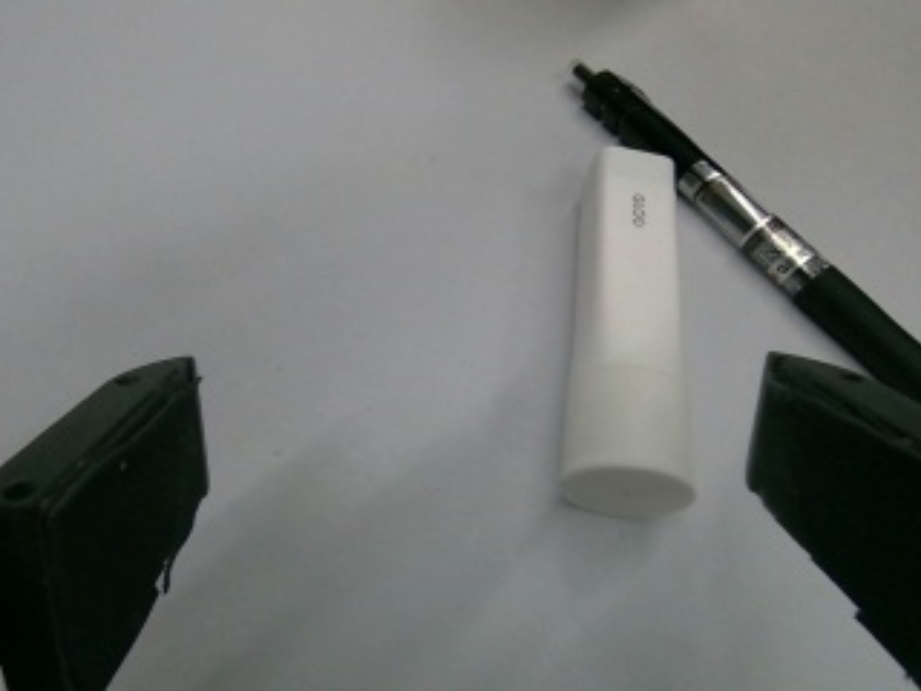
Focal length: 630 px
For this image, determine the depth of the tube near x=628, y=346.
Answer: About 12.5 centimeters
To grasp the tube near x=628, y=346, what opening width is needed?
Answer: About 2.1 centimeters
What is the distance between the camera and the pen near x=795, y=260?
Answer: About 15.9 centimeters
